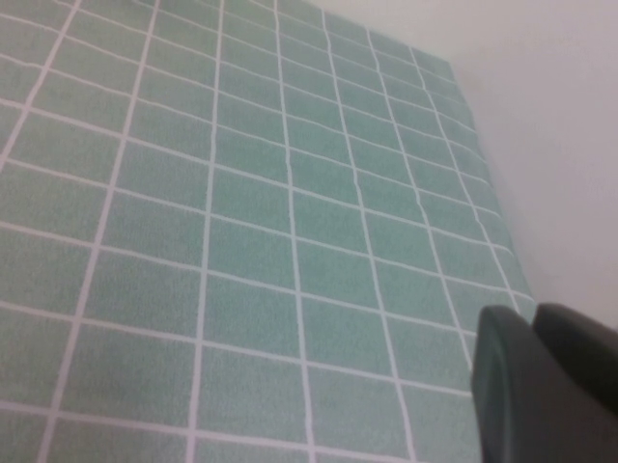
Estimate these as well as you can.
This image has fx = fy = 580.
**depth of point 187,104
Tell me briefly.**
35.7 cm.

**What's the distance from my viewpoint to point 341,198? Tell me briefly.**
It's roughly 36.9 cm from the lens.

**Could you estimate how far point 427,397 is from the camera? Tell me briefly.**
Roughly 28.5 cm from the viewpoint.

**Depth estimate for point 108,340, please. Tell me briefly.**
That's 22.3 cm.

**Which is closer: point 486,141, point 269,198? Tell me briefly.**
The closer one is point 269,198.

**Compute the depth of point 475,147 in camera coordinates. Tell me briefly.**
Its depth is about 53.3 cm.

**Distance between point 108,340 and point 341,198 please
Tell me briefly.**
It's about 18.8 cm.

